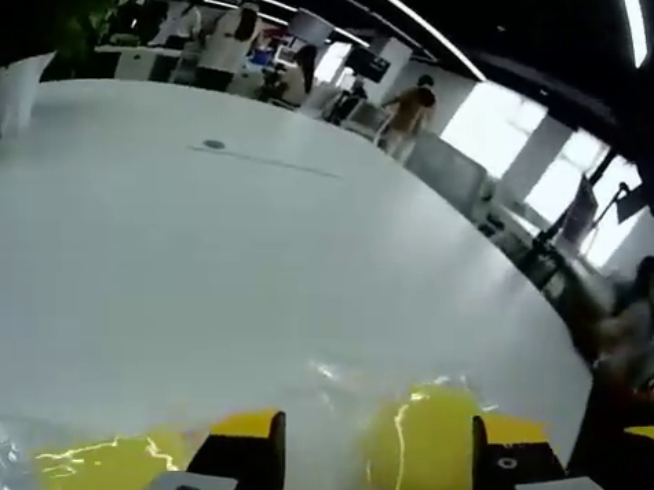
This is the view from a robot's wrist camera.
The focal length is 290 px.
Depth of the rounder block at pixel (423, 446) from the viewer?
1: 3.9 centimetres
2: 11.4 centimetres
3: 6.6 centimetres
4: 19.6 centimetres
2
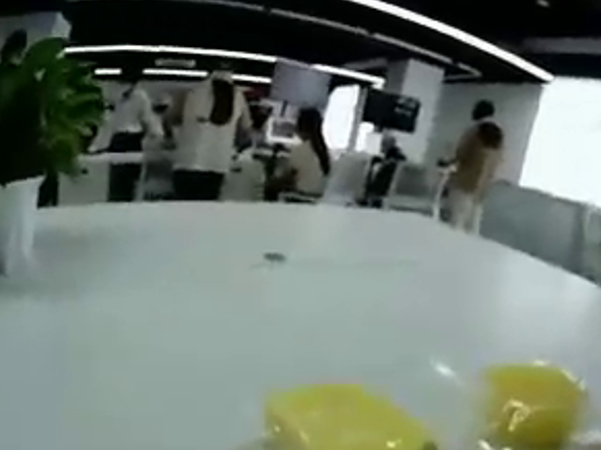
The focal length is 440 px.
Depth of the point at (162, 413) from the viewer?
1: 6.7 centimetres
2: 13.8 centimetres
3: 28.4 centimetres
3
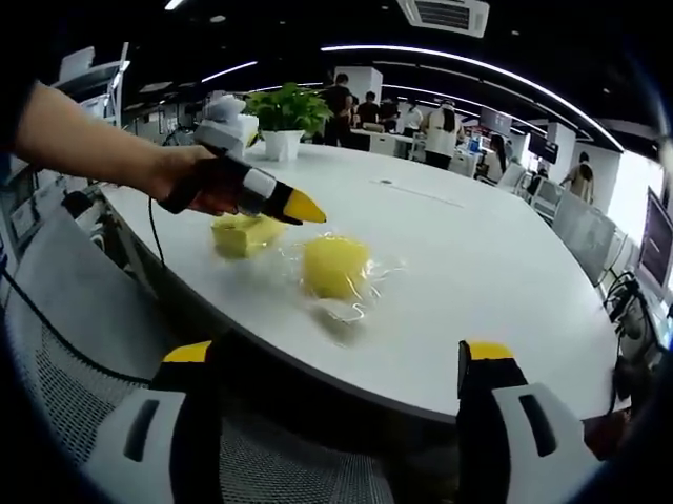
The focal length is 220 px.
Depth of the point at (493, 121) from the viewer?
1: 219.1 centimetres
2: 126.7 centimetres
1
